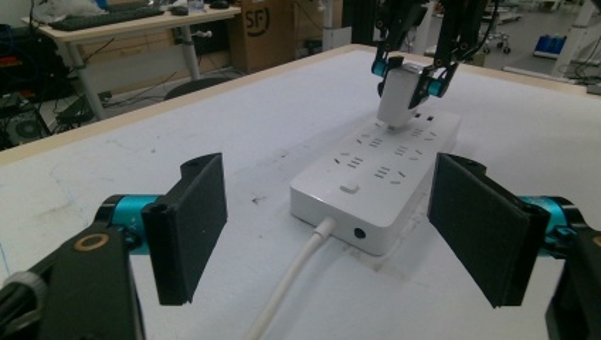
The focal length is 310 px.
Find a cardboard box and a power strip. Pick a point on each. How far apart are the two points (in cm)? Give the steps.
Cardboard box: pixel (260, 29), depth ≈ 257.6 cm
Power strip: pixel (366, 183), depth ≈ 24.7 cm
Offset across the image ≈ 125.8 cm
Depth offset = 257.6 − 24.7 = 232.9 cm
Distance = √(offset across the image² + depth offset²) = √(125.8² + 232.9²) = 264.7 cm
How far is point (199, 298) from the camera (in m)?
0.199
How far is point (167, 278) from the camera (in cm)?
7.4
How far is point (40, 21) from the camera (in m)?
1.240
